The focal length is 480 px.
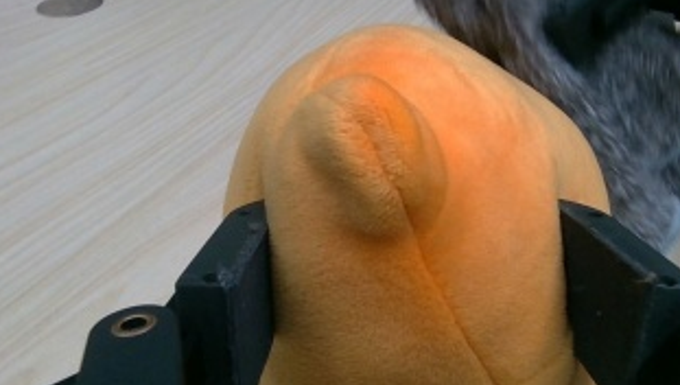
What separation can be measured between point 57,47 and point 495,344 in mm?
376

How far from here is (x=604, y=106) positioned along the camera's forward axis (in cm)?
14.7

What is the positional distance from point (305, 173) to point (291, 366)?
0.034 meters

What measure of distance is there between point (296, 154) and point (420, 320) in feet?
0.110

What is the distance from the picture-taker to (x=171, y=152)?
10.30 inches

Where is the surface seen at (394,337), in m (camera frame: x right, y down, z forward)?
(0.009, 0.023, 0.075)

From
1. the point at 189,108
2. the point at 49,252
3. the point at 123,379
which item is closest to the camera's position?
the point at 123,379

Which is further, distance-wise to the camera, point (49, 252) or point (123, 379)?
point (49, 252)

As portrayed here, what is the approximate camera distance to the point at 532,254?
0.257 ft

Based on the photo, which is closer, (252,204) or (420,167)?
(420,167)

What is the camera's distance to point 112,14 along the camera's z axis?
38.9 centimetres

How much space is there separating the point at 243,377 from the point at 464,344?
1.35 inches

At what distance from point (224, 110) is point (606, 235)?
0.817 feet

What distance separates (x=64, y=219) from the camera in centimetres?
22.7

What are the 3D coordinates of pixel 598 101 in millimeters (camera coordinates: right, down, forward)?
(82, -29, 146)

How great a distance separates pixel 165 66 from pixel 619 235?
0.315m

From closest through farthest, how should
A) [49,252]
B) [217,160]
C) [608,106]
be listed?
1. [608,106]
2. [49,252]
3. [217,160]

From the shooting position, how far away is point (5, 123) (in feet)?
0.927

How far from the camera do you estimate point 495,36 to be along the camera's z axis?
0.473 feet

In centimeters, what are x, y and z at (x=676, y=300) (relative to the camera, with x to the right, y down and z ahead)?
(4.7, 1.5, 6.2)

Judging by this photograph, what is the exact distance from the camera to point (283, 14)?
0.388 m

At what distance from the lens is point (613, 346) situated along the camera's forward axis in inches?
2.74

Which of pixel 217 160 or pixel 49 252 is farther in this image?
pixel 217 160
